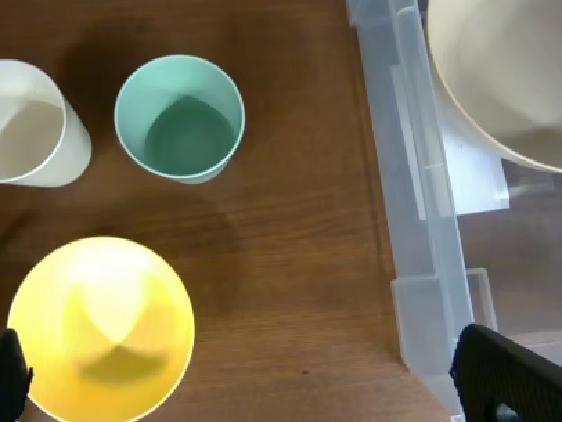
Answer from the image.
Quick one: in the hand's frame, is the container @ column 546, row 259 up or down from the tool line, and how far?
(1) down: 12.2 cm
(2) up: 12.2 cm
(1)
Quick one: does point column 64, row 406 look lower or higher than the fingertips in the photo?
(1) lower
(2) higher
(1)
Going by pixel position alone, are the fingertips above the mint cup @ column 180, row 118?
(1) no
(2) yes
(1)
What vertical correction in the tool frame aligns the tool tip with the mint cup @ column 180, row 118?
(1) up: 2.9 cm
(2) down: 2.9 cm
(2)
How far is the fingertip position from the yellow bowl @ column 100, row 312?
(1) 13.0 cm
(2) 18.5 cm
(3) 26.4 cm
(3)
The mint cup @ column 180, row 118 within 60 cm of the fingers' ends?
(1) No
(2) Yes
(2)
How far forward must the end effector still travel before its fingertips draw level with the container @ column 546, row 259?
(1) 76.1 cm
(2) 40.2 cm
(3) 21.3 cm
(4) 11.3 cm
(3)
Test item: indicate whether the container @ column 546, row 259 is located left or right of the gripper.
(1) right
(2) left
(1)
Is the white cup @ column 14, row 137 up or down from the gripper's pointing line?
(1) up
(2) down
(2)
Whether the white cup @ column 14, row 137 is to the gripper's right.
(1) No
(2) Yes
(1)
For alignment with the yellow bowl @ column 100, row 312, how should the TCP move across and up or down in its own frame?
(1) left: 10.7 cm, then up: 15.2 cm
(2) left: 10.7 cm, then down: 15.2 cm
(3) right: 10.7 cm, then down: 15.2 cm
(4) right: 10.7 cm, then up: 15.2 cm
(2)
